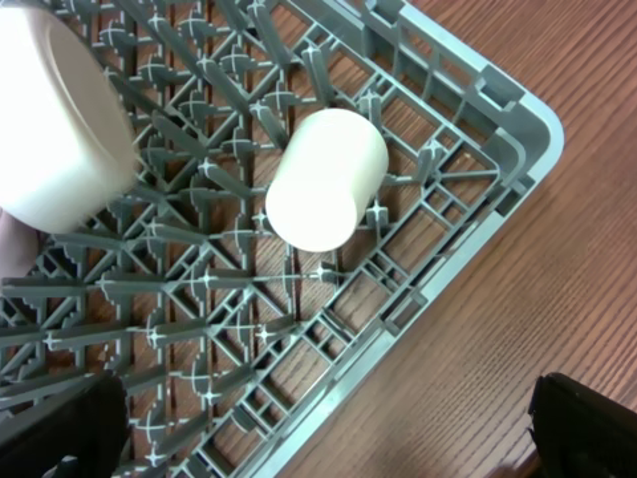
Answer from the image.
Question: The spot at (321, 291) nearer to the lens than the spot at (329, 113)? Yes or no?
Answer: No

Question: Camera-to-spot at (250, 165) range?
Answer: 38.1cm

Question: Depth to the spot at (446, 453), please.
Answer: 33.7cm

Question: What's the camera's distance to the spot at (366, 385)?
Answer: 35.0cm

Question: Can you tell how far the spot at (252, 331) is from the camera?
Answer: 36.0cm

